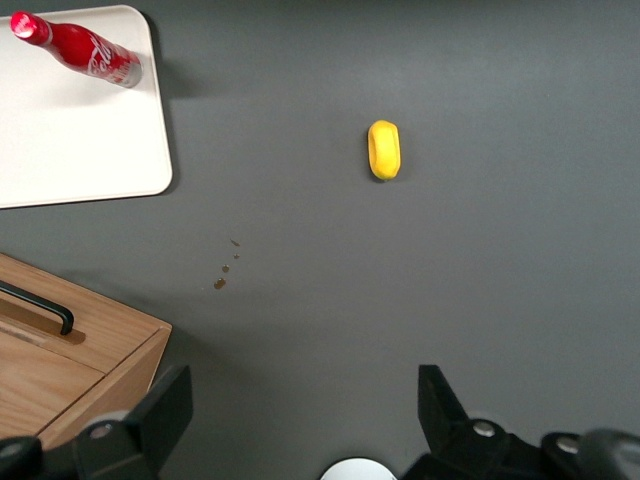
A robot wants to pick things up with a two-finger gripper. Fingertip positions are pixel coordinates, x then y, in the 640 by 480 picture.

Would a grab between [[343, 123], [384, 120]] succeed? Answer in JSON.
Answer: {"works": false, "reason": "finger_hits_object"}

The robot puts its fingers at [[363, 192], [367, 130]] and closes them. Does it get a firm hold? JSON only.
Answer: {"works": false, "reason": "finger_hits_object"}

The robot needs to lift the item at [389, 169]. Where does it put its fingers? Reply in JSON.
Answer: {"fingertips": [[361, 152], [403, 148]]}

